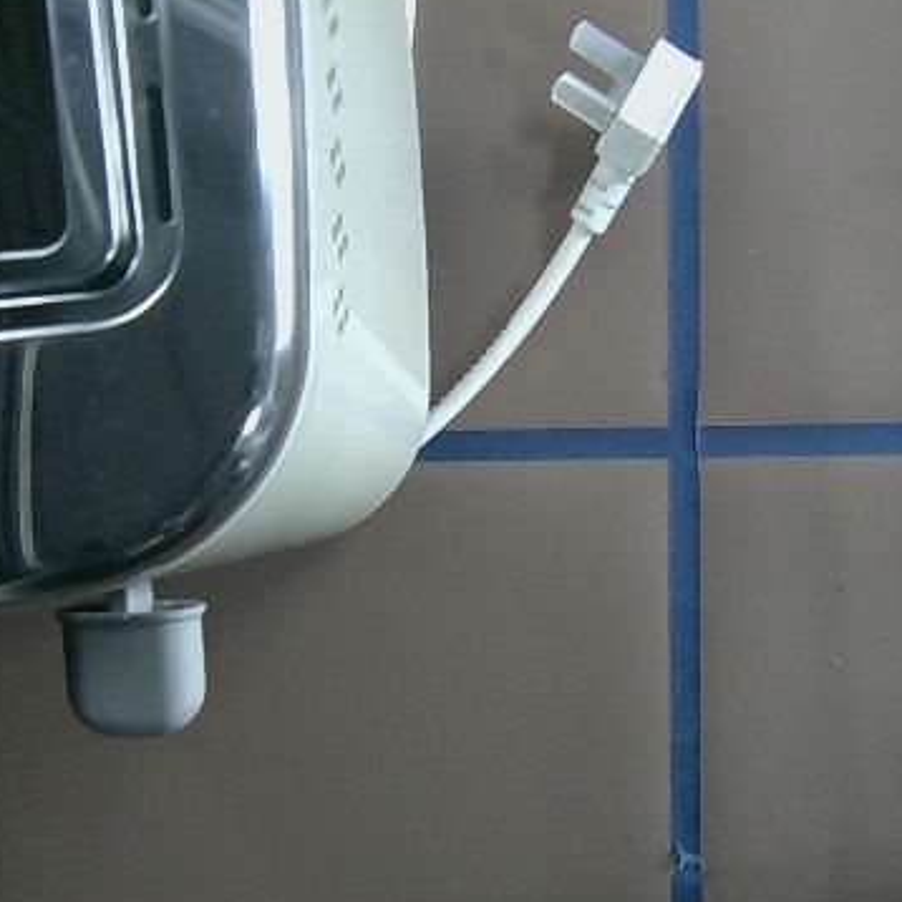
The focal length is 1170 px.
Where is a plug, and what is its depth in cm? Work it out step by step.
Pixel: (633, 117)
Edges: (552, 97), (658, 150)
Size in pixels = √((658 − 552)² + (150 − 97)²) = 119 px
Physical size ≈ 3.5 cm
Distance = focal length × physical size / size in pixels = 1170 × 3.5 / 119 = 34.4 cm
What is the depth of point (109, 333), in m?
0.178
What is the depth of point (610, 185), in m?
0.343
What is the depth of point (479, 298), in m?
0.363
